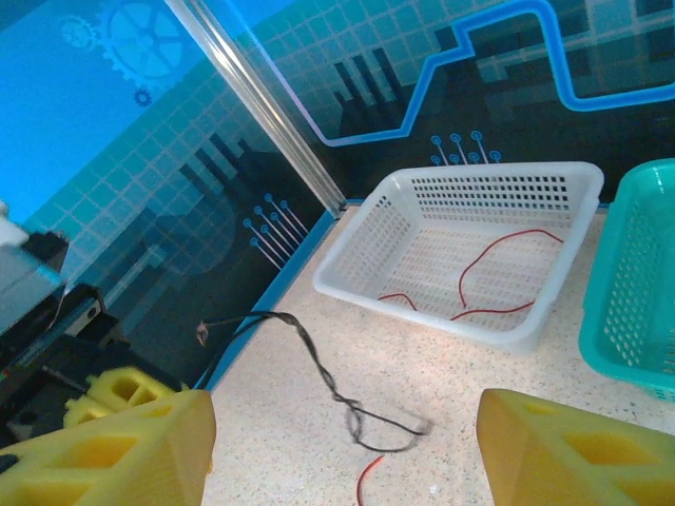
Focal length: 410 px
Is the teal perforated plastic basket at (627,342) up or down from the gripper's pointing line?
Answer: It's down in the gripper's frame.
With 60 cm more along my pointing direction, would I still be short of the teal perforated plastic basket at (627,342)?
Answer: No
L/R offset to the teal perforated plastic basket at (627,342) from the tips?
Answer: That's 27.4 cm to the right.
